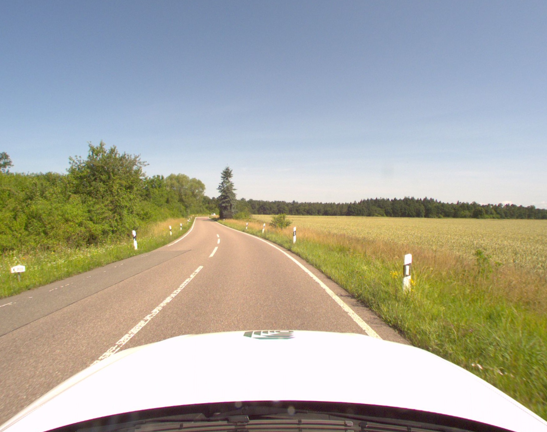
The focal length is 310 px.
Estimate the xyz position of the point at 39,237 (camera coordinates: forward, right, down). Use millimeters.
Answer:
(13077, -10223, 955)

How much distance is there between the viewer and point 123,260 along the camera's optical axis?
38.9 ft

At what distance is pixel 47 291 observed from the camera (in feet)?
22.8

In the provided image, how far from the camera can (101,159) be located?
65.7 feet

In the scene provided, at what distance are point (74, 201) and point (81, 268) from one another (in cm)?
1067

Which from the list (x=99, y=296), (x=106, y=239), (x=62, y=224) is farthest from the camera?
(x=106, y=239)

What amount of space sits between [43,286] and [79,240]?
7759 mm

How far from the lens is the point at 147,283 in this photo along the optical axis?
7363 millimetres

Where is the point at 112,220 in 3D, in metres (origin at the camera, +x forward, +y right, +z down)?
(17.96, -9.60, 0.27)

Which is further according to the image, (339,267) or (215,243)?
(215,243)

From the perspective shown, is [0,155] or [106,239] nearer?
[106,239]

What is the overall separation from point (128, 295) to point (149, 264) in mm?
4388

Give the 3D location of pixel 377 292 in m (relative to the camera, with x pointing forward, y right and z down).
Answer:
(5.14, 1.70, 1.26)

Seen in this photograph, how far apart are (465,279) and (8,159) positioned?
9637 centimetres

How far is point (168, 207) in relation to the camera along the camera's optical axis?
6984 cm

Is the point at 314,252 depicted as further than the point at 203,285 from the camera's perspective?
Yes

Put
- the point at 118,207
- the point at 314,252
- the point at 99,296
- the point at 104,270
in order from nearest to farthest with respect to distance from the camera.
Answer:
1. the point at 99,296
2. the point at 104,270
3. the point at 314,252
4. the point at 118,207

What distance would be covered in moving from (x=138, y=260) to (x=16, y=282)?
466cm

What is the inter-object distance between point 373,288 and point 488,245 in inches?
663

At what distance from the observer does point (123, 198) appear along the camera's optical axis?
62.9ft

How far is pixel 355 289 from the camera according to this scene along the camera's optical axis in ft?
19.3

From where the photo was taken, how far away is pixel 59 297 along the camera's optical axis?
6.35 meters

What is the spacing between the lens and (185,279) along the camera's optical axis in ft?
25.3
